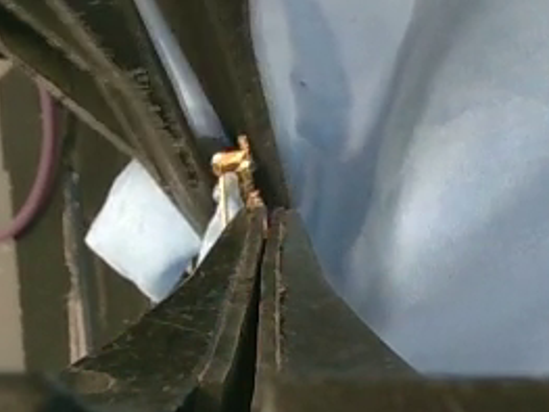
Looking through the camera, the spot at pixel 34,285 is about 48.1 centimetres away.
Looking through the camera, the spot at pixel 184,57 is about 17.1 centimetres away.
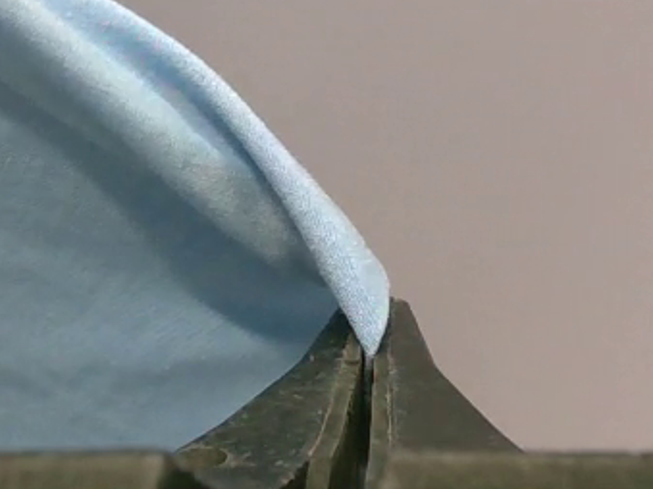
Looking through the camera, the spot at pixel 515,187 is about 40.7 centimetres away.
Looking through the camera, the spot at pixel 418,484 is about 3.3 centimetres away.
